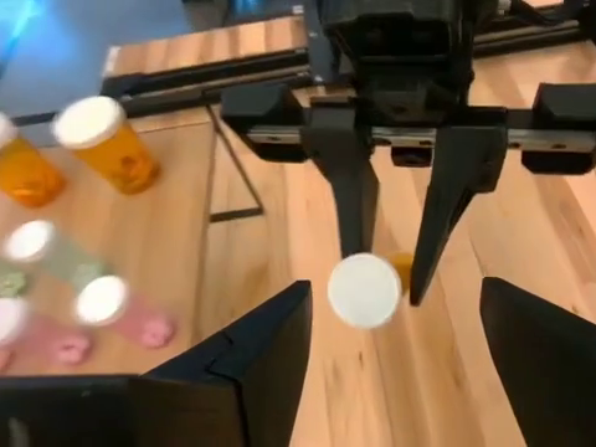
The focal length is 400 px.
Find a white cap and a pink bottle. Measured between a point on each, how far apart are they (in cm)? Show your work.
White cap: at (364, 283), depth: about 14.2 cm
Pink bottle: at (108, 308), depth: about 20.6 cm
Gap in the image plane: about 13.3 cm
Depth gap = 20.6 - 14.2 = 6.4 cm
Straight-line distance = sqrt(gap in the image plane^2 + depth gap^2) = sqrt(13.3^2 + 6.4^2) = 14.8 cm
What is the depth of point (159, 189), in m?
0.325
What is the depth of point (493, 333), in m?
0.097
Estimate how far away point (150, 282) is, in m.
0.282
